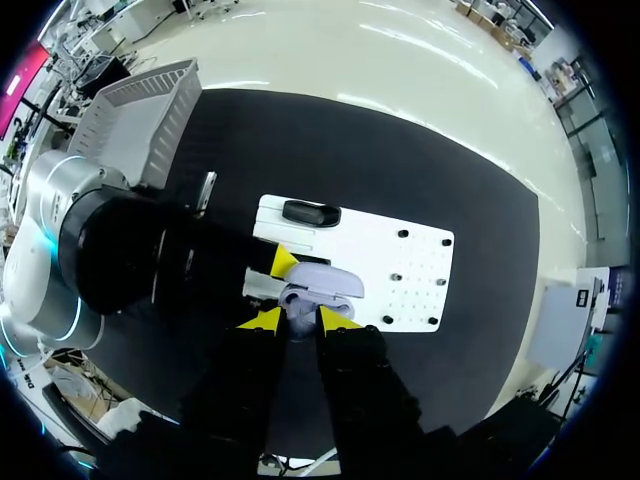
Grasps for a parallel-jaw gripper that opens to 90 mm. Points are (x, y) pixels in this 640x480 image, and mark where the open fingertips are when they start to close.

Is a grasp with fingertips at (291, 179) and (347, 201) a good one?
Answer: No

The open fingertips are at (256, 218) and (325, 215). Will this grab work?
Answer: No

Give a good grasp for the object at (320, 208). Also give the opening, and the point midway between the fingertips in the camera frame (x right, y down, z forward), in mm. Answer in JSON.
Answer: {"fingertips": [[306, 235], [313, 199]], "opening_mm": 47, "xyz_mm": [2, -21, 266]}

